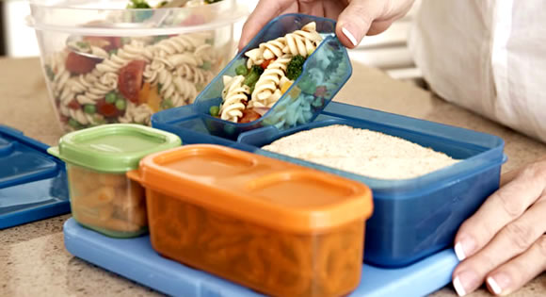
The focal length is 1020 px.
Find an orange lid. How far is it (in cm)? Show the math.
Position in the image: (256, 188)
Endpoints: (139, 165), (371, 210)
Apparent span = sqrt((371 - 139)**2 + (210 - 165)**2) = 236 px
Real span ~ 12.4 cm
Depth = focal length * real span / apparent span = 1020 * 12.4 / 236 = 53.6 cm
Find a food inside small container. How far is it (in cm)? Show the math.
Position in the image: (277, 78)
Endpoints: (205, 122), (337, 41)
Apparent span = sqrt((337 - 205)**2 + (122 - 41)**2) = 155 px
Real span ~ 10.6 cm
Depth = focal length * real span / apparent span = 1020 * 10.6 / 155 = 69.8 cm
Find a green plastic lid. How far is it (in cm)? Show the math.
Position in the image: (113, 146)
Endpoints: (48, 152), (181, 140)
Apparent span = sqrt((181 - 48)**2 + (152 - 140)**2) = 134 px
Real span ~ 8.0 cm
Depth = focal length * real span / apparent span = 1020 * 8.0 / 134 = 60.9 cm
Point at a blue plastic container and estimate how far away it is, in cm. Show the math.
Position in the image: (395, 201)
Endpoints: (155, 119), (483, 198)
Apparent span = sqrt((483 - 155)**2 + (198 - 119)**2) = 337 px
Real span ~ 19.1 cm
Depth = focal length * real span / apparent span = 1020 * 19.1 / 337 = 57.8 cm
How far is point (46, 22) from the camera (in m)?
0.821
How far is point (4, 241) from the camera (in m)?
0.652
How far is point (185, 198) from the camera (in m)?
0.543
